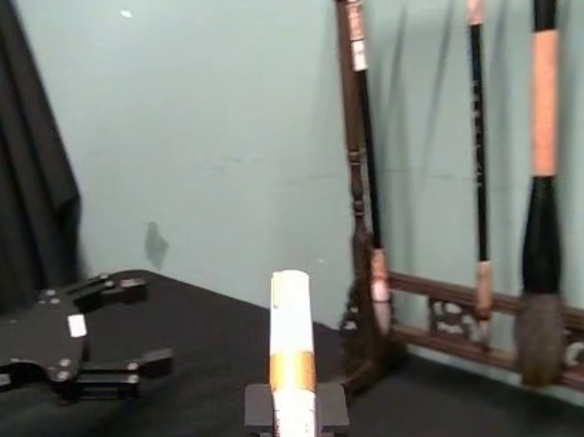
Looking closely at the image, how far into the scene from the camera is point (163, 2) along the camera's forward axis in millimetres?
657

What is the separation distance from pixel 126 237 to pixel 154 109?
0.243m

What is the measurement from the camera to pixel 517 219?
429mm

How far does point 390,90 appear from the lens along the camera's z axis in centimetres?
47.4

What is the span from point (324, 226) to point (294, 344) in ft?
1.356

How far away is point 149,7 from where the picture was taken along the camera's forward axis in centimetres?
68.0

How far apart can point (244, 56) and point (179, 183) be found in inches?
8.48

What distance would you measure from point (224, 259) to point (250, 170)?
0.453 feet

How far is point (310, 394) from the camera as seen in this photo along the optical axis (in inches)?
6.17

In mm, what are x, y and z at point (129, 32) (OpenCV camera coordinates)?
(-212, -243, 722)

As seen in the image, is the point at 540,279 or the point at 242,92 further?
the point at 242,92

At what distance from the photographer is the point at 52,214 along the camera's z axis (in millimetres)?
948

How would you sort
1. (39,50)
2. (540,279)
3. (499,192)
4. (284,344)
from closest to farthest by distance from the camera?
(284,344) < (540,279) < (499,192) < (39,50)

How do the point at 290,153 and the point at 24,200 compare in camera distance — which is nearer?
the point at 290,153

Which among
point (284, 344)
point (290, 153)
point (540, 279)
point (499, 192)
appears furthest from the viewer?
point (290, 153)

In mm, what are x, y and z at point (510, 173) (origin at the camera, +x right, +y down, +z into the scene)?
(162, -33, 424)

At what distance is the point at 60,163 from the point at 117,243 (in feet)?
0.572

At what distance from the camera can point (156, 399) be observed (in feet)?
1.674

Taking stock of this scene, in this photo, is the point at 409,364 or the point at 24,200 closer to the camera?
the point at 409,364

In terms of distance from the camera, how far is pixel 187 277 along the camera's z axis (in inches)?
30.88

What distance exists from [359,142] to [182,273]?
440 millimetres

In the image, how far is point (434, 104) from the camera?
45.0 cm

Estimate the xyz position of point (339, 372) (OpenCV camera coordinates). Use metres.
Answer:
(0.043, 0.141, 0.518)
